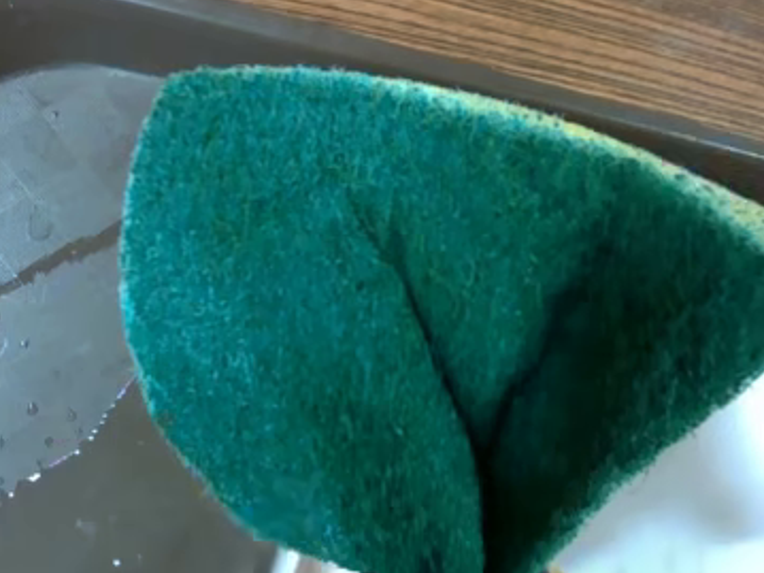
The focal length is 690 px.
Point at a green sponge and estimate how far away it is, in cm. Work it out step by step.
Position in the image: (454, 301)
Edge pixels: (160, 98), (644, 467)
Span in pixels = √((644 - 160)² + (467 - 98)²) = 609 px
Actual span ≈ 6.5 cm
Distance from the camera = focal length · actual span / span in pixels = 690 · 6.5 / 609 = 7.4 cm
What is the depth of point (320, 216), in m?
0.075
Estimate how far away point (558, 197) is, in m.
0.073
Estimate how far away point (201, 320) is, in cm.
7.6
